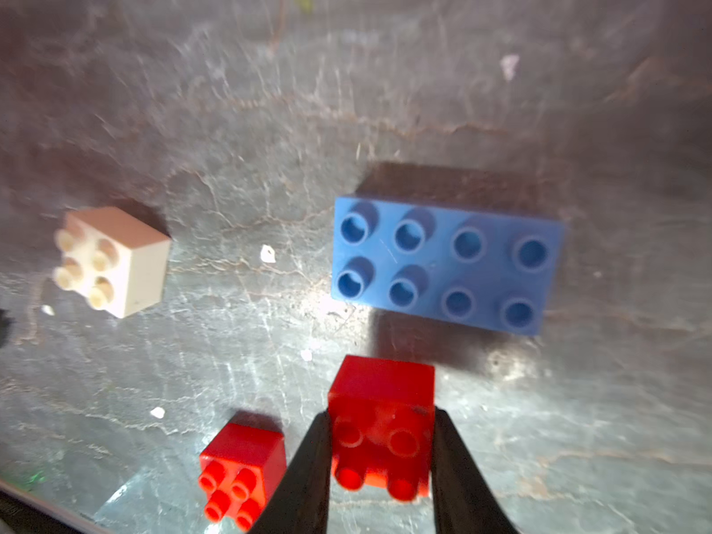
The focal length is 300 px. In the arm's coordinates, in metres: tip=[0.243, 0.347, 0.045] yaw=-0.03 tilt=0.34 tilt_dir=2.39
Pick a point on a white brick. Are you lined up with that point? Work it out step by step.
White brick: at (113, 261)
Where the gripper would land: (375, 432)
Offset right in the picture ≈ -0.107 m
Offset up in the picture ≈ 0.043 m
Picture right, in the arm's axes = (cos(yaw), sin(yaw)) = (cos(-0.03), sin(-0.03)) = (1.000, -0.030)
Picture up, in the arm's axes = (-sin(yaw), cos(yaw)) = (0.030, 1.000)
Move = offset right × picture right + offset up × picture up = -0.107 × (1.000, -0.030) + 0.043 × (0.030, 1.000) = (-0.106, 0.046) m
Goal = tip + move = (0.243, 0.347) + (-0.106, 0.046) = (0.137, 0.393) m
Length of the move = √((-0.106)² + 0.046²) = 0.116 m
Lined up (within 0.02 m)? 0.116 ≥ 0.02, so no
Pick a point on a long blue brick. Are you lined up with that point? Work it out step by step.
Long blue brick: at (446, 264)
Where the gripper would land: (375, 432)
Offset right in the picture ≈ 0.017 m
Offset up in the picture ≈ 0.051 m
Picture right, in the arm's axes = (cos(yaw), sin(yaw)) = (cos(-0.03), sin(-0.03)) = (1.000, -0.030)
Picture up, in the arm's axes = (-sin(yaw), cos(yaw)) = (0.030, 1.000)
Move = offset right × picture right + offset up × picture up = 0.017 × (1.000, -0.030) + 0.051 × (0.030, 1.000) = (0.019, 0.050) m
Goal = tip + move = (0.243, 0.347) + (0.019, 0.050) = (0.262, 0.397) m
Length of the move = √(0.019² + 0.050²) = 0.053 m
Lined up (within 0.02 m)? 0.053 ≥ 0.02, so no
